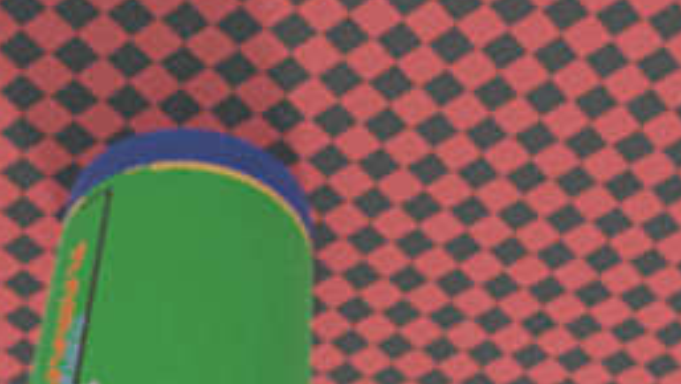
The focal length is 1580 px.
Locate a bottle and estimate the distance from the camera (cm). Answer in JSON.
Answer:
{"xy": [170, 380], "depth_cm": 35.0}

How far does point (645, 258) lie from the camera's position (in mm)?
451

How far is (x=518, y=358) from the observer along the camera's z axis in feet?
1.562

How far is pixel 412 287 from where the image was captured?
1.500ft

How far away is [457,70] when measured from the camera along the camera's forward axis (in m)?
0.408

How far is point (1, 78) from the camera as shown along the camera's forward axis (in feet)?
1.344

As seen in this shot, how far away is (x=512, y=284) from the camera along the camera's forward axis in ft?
1.499
